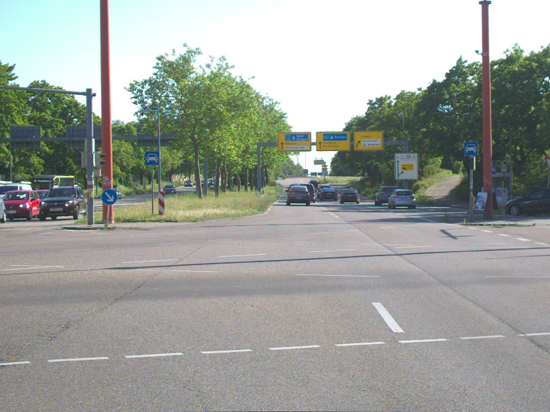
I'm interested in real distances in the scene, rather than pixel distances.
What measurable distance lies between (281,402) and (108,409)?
124 cm

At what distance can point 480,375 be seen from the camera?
32.6ft

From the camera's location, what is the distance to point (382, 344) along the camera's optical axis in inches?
461

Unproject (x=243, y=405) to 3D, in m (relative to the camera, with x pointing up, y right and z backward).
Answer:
(-1.44, -0.23, -8.58)

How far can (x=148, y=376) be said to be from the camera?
9717 millimetres

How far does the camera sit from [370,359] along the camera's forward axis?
1080cm

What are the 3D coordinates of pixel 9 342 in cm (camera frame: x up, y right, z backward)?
(-137, -267, -1187)

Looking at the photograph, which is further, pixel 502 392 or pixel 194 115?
pixel 194 115

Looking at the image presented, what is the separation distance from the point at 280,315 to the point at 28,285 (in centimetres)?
565

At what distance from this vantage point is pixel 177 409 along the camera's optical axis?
8.36 meters

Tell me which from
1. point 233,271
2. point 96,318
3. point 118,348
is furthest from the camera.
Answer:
point 233,271

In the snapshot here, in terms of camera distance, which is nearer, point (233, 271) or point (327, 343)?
point (327, 343)

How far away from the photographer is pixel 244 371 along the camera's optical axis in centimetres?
1003

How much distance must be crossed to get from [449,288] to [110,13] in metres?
32.7

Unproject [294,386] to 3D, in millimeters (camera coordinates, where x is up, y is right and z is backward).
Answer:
(-1415, 156, -9280)

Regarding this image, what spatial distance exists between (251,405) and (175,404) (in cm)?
55

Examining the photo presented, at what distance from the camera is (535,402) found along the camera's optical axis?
8.56 m

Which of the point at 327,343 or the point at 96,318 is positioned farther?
the point at 96,318

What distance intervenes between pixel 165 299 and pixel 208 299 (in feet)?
1.94

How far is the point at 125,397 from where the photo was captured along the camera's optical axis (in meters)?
8.84

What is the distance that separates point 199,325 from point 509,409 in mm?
5412

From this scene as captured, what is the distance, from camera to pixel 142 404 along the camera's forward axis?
27.9 ft

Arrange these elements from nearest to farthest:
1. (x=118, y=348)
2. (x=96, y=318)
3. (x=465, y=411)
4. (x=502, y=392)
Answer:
(x=465, y=411), (x=502, y=392), (x=118, y=348), (x=96, y=318)
